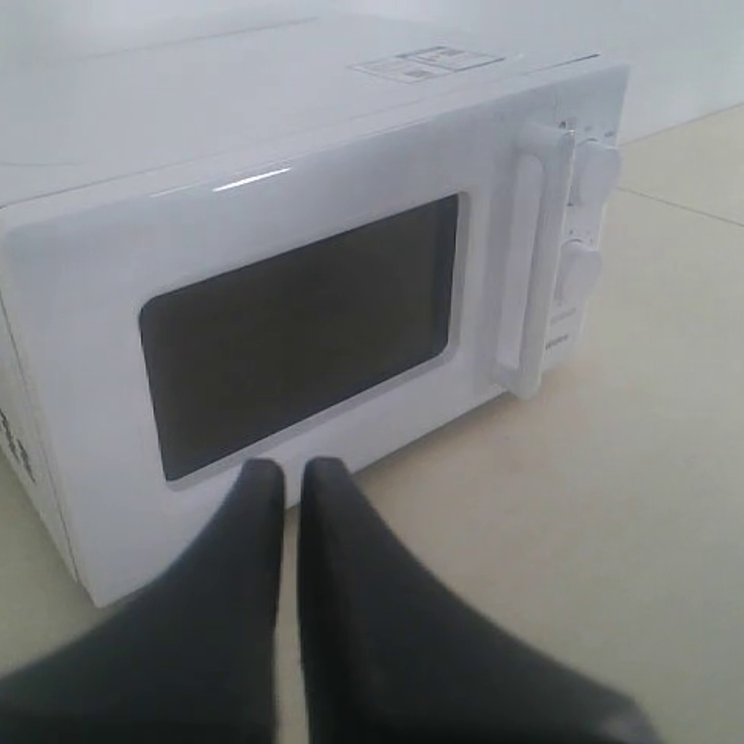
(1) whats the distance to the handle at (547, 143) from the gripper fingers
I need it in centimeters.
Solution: 40.7
